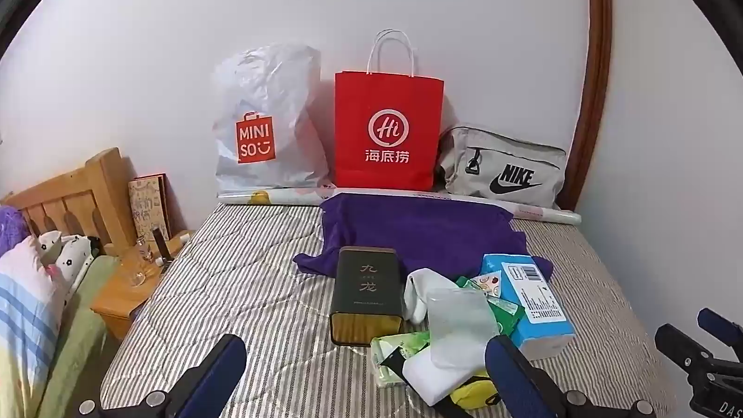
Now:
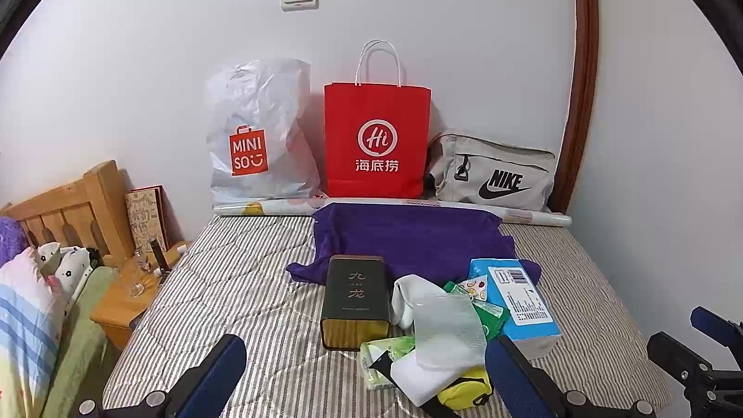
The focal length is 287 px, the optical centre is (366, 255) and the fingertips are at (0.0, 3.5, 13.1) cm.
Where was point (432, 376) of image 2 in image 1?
[446, 374]
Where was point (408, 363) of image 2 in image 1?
[422, 360]
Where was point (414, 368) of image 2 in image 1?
[428, 366]
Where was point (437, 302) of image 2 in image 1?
[452, 298]
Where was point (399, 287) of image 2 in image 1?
[412, 280]
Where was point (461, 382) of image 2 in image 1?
[475, 381]
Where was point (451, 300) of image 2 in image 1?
[466, 296]
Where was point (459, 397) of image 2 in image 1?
[472, 397]
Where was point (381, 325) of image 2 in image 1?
[394, 320]
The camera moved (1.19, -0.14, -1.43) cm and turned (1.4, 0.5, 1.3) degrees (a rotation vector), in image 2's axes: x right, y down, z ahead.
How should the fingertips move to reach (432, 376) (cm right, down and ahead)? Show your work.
Same point in image 1: (446, 374)
Lens distortion: too large to triangulate
Depth ≈ 26.1 cm
Right of the camera ≈ 6.6 cm
Down from the camera ≈ 12.0 cm
From the fingertips = (right, down, depth) - fingertips = (6.6, 12.0, 26.1) - (0.0, 3.5, 13.1) = (6.6, 8.5, 13.0) cm
Would closing now pinch that exact spot? no
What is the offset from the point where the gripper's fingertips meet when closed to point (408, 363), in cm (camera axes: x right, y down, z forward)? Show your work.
Same point in image 1: (422, 360)
Lens distortion: too large to triangulate
Depth ≈ 27.2 cm
Right of the camera ≈ 4.2 cm
Down from the camera ≈ 10.9 cm
From the fingertips = (right, down, depth) - fingertips = (4.2, 10.9, 27.2) - (0.0, 3.5, 13.1) = (4.2, 7.4, 14.1) cm
Would closing now pinch that exact spot? no
